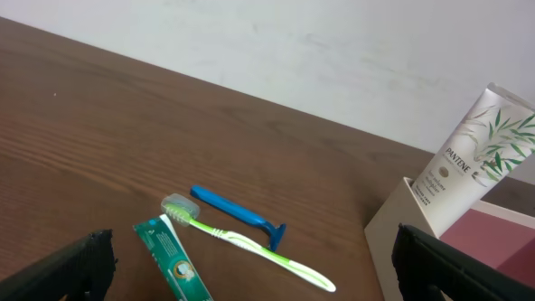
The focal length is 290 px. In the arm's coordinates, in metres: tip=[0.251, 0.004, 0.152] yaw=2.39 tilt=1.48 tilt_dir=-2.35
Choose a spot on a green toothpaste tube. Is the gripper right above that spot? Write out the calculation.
Green toothpaste tube: pixel (156, 232)
Where the gripper would land: below the image
Error right in the image: about -0.037 m
Error up in the image: about 0.119 m
Image right, in the arm's axes = (cos(yaw), sin(yaw)) = (cos(2.39), sin(2.39)) = (-0.731, 0.683)
Image up, in the arm's axes = (-sin(yaw), cos(yaw)) = (-0.683, -0.731)
Move = error right * image right + error up * image up = -0.037 * (-0.731, 0.683) + 0.119 * (-0.683, -0.731) = (-0.054, -0.112) m
Target = tip + move = (0.251, 0.004) + (-0.054, -0.112) = (0.197, -0.108) m
Distance to move = sqrt((-0.054)^2 + (-0.112)^2) = 0.124 m
Lined up (within 0.02 m)? 0.124 >= 0.02, so no
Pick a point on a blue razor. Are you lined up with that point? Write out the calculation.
Blue razor: pixel (202, 193)
Where the gripper would land: below the image
Error right in the image: about -0.002 m
Error up in the image: about 0.183 m
Image right, in the arm's axes = (cos(yaw), sin(yaw)) = (cos(2.39), sin(2.39)) = (-0.731, 0.683)
Image up, in the arm's axes = (-sin(yaw), cos(yaw)) = (-0.683, -0.731)
Move = error right * image right + error up * image up = -0.002 * (-0.731, 0.683) + 0.183 * (-0.683, -0.731) = (-0.124, -0.135) m
Target = tip + move = (0.251, 0.004) + (-0.124, -0.135) = (0.127, -0.131) m
Distance to move = sqrt((-0.124)^2 + (-0.135)^2) = 0.183 m
Lined up (within 0.02 m)? 0.183 >= 0.02, so no
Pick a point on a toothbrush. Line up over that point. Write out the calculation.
Toothbrush: pixel (174, 211)
Where the gripper would land: below the image
Error right in the image: about -0.026 m
Error up in the image: about 0.148 m
Image right, in the arm's axes = (cos(yaw), sin(yaw)) = (cos(2.39), sin(2.39)) = (-0.731, 0.683)
Image up, in the arm's axes = (-sin(yaw), cos(yaw)) = (-0.683, -0.731)
Move = error right * image right + error up * image up = -0.026 * (-0.731, 0.683) + 0.148 * (-0.683, -0.731) = (-0.082, -0.126) m
Target = tip + move = (0.251, 0.004) + (-0.082, -0.126) = (0.169, -0.122) m
Distance to move = sqrt((-0.082)^2 + (-0.126)^2) = 0.150 m
Lined up to begin with (within 0.02 m)? 0.150 >= 0.02, so no
